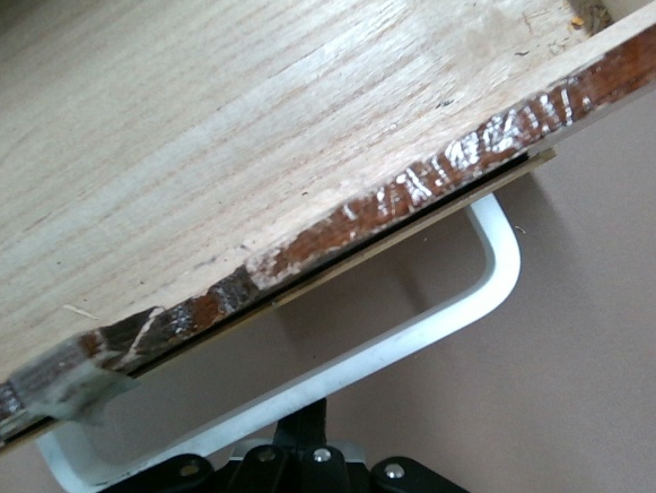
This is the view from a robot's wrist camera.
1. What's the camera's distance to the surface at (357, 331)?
Around 273 millimetres
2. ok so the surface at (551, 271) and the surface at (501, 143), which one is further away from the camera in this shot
The surface at (551, 271)
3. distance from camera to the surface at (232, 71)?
Around 171 millimetres
